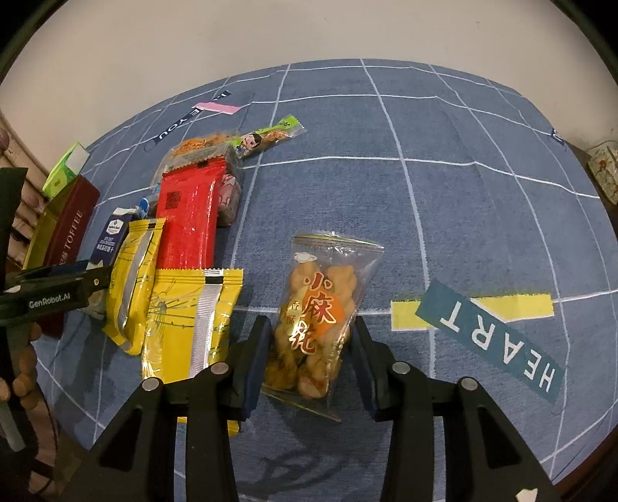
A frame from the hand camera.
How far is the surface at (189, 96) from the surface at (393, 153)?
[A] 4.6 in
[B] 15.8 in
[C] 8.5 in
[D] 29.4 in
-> B
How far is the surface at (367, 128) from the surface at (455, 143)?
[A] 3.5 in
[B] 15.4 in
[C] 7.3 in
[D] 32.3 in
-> A
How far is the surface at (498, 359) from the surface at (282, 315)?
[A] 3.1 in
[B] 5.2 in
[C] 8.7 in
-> B
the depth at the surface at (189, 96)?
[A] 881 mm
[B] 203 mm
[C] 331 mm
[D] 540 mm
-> C
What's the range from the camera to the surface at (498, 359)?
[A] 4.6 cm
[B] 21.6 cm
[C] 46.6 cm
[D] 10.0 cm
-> D
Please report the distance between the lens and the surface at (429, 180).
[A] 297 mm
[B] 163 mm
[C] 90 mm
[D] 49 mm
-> B
